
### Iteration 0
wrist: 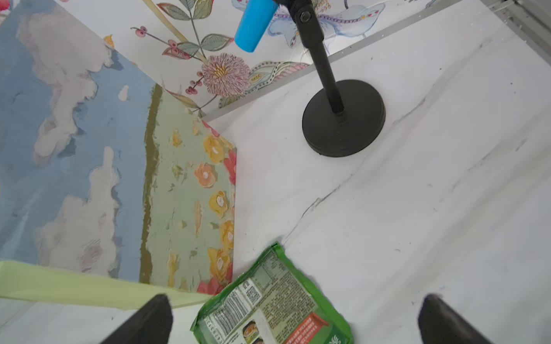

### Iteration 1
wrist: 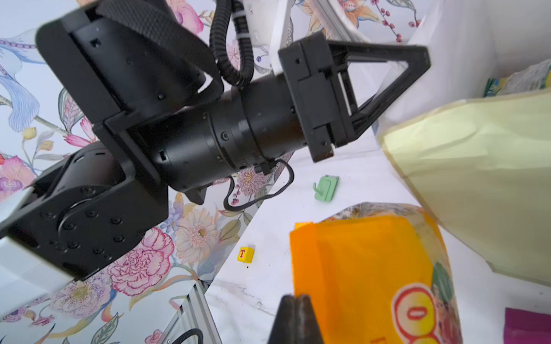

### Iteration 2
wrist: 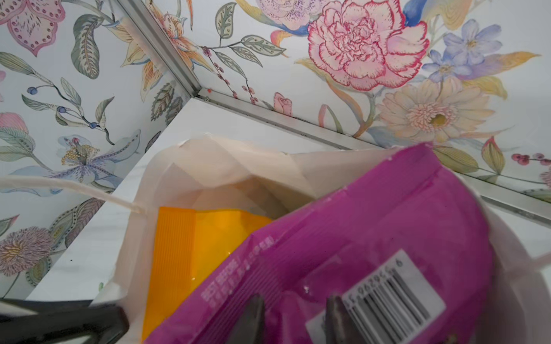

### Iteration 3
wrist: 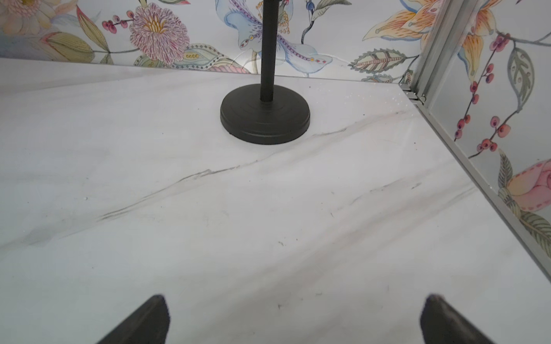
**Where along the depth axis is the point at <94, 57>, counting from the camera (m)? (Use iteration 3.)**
0.450 m

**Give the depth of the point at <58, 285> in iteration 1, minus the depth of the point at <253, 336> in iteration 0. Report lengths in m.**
-0.083 m

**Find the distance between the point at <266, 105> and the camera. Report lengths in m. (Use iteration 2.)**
0.557 m

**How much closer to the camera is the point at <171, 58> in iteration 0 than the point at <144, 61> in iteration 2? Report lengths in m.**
0.120 m

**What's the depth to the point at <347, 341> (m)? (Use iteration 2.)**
0.070 m

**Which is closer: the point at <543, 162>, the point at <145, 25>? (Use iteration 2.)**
the point at <543, 162>

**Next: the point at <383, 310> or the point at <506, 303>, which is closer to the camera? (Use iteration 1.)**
the point at <383, 310>

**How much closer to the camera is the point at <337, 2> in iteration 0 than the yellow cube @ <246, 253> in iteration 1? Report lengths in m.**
0.188 m

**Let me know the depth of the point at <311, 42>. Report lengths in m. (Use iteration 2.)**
0.357 m

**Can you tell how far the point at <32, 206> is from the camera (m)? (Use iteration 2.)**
0.520 m

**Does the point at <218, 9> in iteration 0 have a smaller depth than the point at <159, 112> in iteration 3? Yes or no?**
no

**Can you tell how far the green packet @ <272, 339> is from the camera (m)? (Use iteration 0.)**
0.256 m

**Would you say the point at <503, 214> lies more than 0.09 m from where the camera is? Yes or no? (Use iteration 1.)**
yes

